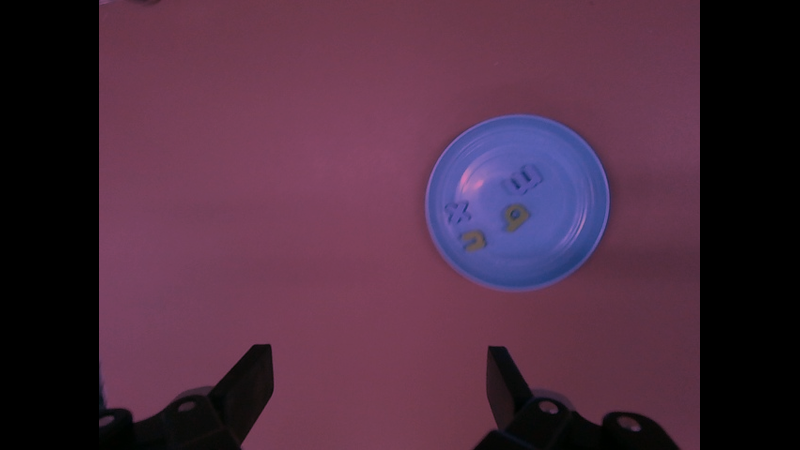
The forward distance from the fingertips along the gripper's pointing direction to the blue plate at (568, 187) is 25.0 cm.
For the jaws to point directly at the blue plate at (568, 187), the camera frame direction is up.
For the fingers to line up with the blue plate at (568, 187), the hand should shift 19.5 cm to the right.
